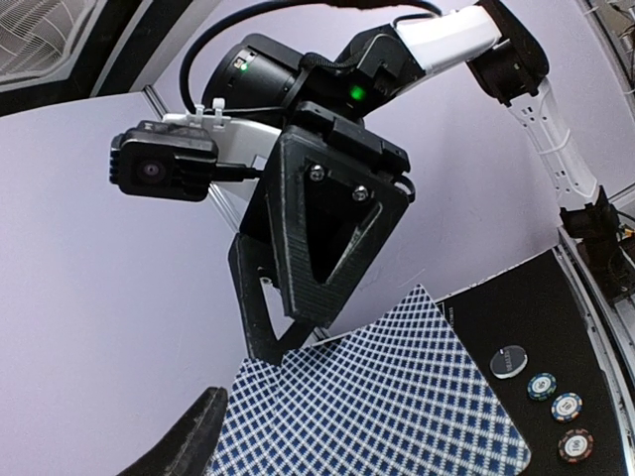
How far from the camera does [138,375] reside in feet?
1.896

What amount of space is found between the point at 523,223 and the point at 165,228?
33.94 inches

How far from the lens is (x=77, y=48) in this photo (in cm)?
161.2

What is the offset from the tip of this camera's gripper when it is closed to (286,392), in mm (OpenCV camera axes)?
(-9, -3, 2)

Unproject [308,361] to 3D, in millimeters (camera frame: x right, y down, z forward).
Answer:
(-2, 44, 110)

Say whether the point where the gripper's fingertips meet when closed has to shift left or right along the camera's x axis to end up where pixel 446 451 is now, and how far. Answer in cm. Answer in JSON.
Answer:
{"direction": "right", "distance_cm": 2.9}

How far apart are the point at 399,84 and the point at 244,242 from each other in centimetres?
16.8

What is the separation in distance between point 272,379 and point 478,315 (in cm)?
58.8

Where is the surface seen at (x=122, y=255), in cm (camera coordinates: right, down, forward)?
(-43.0, 4.9, 67.4)

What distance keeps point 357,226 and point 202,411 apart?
97mm

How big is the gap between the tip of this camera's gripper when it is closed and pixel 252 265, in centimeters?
8.8

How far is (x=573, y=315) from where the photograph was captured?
40.8 cm

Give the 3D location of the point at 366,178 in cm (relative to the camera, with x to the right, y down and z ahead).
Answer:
(2.2, -2.4, 14.3)

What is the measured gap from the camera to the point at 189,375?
66.3 centimetres

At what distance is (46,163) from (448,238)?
96.6cm

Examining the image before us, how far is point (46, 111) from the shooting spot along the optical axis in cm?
63.1

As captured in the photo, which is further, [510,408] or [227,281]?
[227,281]

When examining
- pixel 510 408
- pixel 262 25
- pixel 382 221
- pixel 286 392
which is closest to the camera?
pixel 286 392

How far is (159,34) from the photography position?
6.466 ft

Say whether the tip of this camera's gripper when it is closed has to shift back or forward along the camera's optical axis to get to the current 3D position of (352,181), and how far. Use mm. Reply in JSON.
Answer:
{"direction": "forward", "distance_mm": 47}

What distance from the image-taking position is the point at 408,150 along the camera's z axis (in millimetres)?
725

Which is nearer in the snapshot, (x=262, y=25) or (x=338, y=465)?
(x=338, y=465)

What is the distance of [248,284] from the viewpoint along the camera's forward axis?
0.158 meters

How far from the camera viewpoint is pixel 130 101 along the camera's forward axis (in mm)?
874

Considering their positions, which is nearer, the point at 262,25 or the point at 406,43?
the point at 406,43

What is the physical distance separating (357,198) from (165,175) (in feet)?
0.298

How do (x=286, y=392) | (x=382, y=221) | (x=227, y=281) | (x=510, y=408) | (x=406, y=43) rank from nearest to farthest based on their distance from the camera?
(x=286, y=392), (x=382, y=221), (x=406, y=43), (x=510, y=408), (x=227, y=281)
